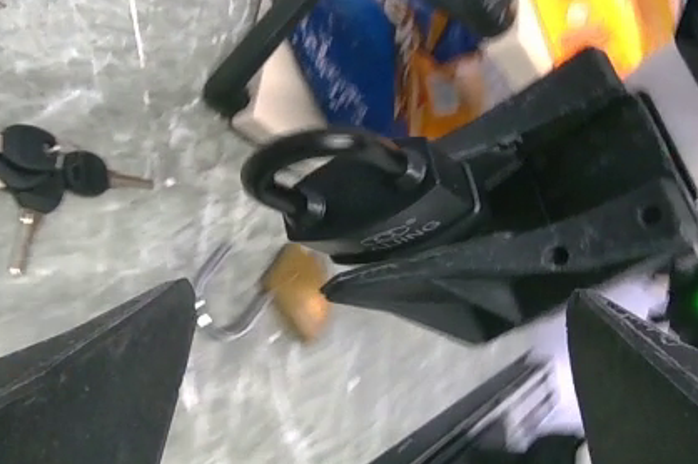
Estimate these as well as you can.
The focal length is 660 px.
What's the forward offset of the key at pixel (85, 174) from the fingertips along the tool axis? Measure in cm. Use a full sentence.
In the gripper's forward direction, the gap from the tips to the key at pixel (85, 174) measures 17.6 centimetres.

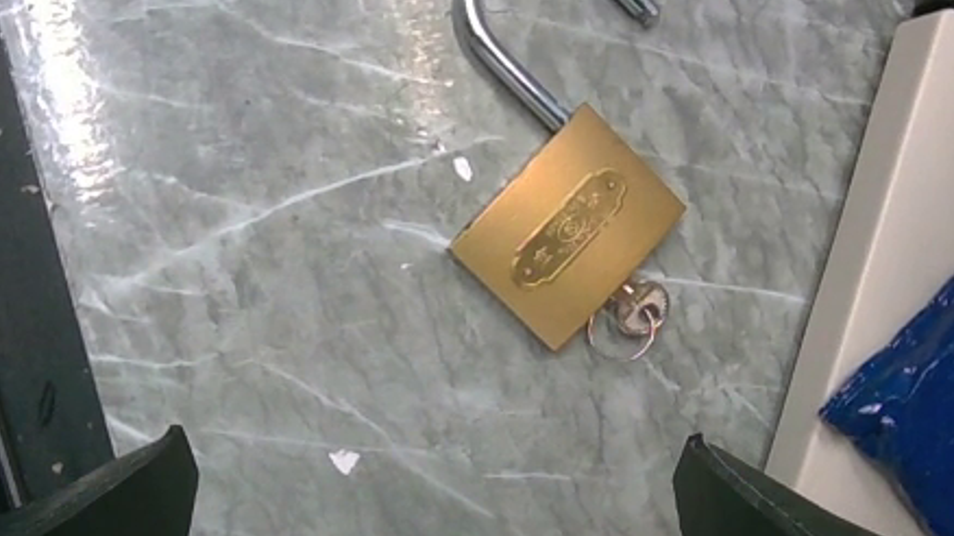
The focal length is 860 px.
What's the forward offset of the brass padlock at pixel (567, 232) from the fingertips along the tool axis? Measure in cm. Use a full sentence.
In the gripper's forward direction, the gap from the tips to the brass padlock at pixel (567, 232) measures 13.0 centimetres.

